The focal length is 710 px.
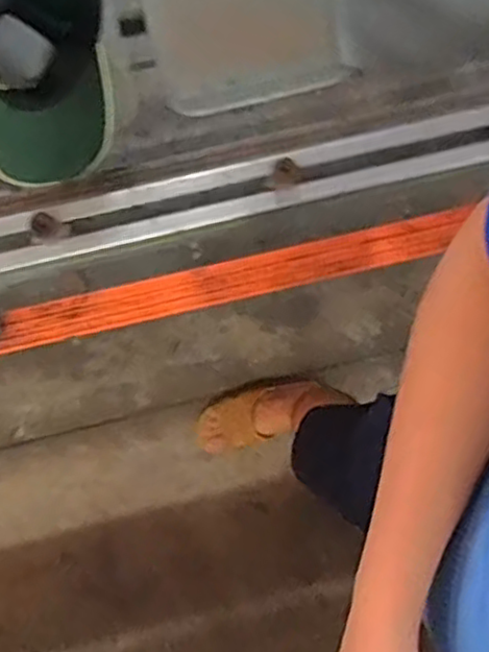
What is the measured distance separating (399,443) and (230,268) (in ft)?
1.80

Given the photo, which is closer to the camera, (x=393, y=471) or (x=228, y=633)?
(x=393, y=471)

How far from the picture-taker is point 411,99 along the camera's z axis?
2.298 ft

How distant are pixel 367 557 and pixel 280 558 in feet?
3.10

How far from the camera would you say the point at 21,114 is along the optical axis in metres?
0.65

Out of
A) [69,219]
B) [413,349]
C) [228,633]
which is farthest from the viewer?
[228,633]

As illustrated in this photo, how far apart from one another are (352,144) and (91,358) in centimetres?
85.8

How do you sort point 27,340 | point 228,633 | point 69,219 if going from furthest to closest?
point 228,633, point 27,340, point 69,219

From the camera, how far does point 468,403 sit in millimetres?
414

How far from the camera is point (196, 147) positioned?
0.70 meters

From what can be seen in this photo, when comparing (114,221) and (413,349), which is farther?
(114,221)

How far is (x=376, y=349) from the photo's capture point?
1.41m

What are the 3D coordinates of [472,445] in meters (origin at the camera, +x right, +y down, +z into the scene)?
(0.132, 0.069, 0.419)

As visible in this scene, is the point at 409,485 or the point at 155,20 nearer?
the point at 409,485

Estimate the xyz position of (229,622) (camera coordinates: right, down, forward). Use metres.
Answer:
(-0.028, 0.541, 1.346)

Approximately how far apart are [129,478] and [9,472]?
0.23m

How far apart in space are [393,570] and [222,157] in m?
0.41

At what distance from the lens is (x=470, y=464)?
1.384 ft

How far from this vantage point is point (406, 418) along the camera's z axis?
428 millimetres

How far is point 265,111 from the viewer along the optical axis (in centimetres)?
70.1

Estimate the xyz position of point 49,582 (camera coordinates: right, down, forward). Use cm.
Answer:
(-36.5, 47.7, 135.5)

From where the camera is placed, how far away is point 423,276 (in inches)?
55.03

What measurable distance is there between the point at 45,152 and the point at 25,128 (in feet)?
0.09
